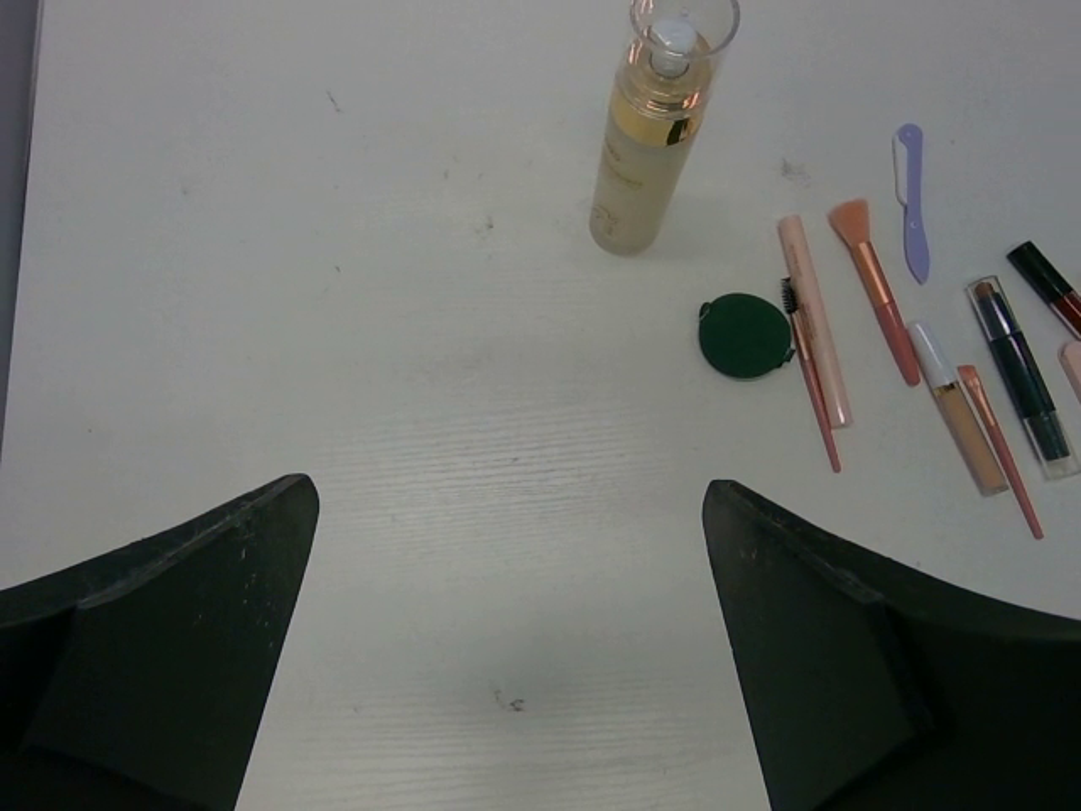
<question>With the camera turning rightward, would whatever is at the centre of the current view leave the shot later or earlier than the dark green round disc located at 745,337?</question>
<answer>Earlier.</answer>
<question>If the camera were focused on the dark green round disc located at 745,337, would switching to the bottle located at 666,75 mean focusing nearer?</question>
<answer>Yes.</answer>
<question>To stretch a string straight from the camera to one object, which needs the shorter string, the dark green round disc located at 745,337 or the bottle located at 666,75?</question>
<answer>The bottle.</answer>
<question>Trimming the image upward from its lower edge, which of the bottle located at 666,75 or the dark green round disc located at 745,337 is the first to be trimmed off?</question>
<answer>The dark green round disc.</answer>
